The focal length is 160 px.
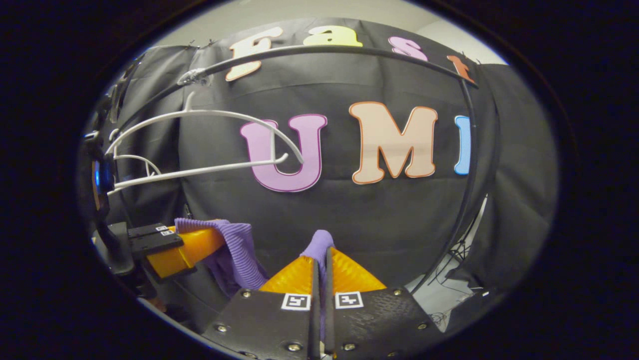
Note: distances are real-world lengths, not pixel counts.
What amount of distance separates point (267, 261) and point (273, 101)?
0.75 meters

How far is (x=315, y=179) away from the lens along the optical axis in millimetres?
543

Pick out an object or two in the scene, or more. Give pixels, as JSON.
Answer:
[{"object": "post", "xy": [469, 170]}, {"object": "black curved rail", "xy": [349, 50]}, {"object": "pale floor", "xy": [449, 295]}, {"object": "white hanger", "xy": [199, 171]}, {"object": "draped cloth", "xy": [239, 250]}]

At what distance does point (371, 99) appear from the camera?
0.44 m

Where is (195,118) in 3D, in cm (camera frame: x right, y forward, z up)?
(-52.3, 45.8, 31.1)

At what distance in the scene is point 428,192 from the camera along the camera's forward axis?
533 mm

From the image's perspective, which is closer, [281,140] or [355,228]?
[281,140]

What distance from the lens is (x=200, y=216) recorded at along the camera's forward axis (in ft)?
1.76

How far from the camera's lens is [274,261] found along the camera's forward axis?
0.63 meters

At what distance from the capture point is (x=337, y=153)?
50.8cm

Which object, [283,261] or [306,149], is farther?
[283,261]

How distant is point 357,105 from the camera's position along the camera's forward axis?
42.2 cm

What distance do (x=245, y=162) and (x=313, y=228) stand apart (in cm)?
37.9

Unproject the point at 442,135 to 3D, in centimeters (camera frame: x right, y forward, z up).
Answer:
(47.0, 45.5, 21.2)

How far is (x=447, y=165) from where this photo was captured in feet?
1.61

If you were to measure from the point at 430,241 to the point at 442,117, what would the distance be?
0.63m

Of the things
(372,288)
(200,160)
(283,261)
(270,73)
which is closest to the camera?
(372,288)

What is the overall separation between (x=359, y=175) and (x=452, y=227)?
611mm
